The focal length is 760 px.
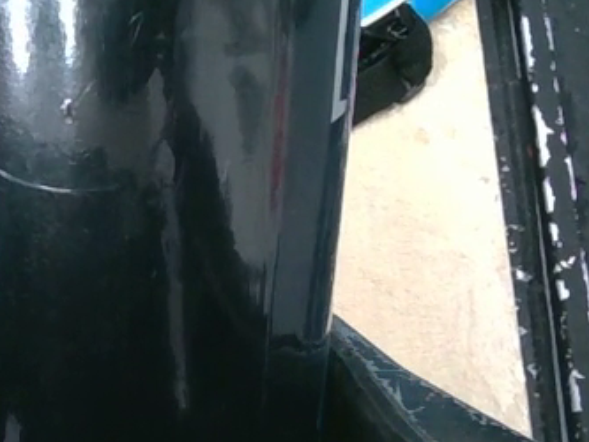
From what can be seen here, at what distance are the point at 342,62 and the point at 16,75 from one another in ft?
0.118

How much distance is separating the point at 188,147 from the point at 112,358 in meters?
0.024

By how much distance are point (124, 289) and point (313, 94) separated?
29 millimetres

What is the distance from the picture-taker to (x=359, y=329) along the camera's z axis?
287 mm

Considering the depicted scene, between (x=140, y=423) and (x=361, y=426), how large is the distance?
0.129ft

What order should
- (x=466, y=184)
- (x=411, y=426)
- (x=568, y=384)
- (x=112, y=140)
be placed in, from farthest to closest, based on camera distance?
(x=466, y=184), (x=568, y=384), (x=411, y=426), (x=112, y=140)

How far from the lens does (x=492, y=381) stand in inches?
11.03

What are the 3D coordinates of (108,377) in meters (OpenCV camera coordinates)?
(-0.020, 0.017, 0.079)

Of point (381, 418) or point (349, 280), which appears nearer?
point (381, 418)

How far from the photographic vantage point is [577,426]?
0.273m

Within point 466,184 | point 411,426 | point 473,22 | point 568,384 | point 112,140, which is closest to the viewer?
point 112,140

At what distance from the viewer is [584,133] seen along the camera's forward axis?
30.5 cm

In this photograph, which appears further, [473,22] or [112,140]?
[473,22]

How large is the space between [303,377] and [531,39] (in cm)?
26.0

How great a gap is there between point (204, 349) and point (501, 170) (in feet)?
0.790

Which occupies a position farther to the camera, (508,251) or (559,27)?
(559,27)

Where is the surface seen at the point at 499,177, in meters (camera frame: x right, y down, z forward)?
(0.076, -0.017, 0.304)

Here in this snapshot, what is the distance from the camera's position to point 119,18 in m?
0.070

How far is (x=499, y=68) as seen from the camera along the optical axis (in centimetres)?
31.9

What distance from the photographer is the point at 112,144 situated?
73 millimetres

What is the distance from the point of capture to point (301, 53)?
8.1 centimetres

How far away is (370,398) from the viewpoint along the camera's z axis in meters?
0.110

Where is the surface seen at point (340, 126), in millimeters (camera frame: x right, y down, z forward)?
(5, -11, 89)
